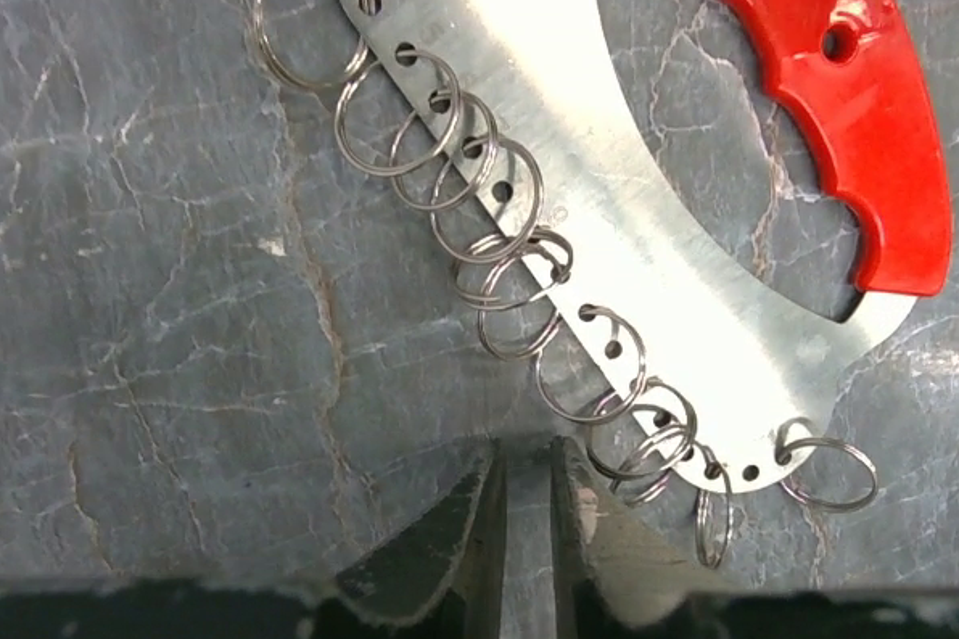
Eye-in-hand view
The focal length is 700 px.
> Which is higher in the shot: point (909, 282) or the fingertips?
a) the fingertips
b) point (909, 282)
b
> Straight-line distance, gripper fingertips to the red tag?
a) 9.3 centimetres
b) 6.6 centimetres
a
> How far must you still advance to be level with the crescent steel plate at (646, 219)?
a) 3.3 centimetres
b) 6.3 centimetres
a
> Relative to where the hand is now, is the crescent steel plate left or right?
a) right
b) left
a
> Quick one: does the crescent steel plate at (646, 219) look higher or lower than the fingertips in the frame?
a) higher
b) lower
a
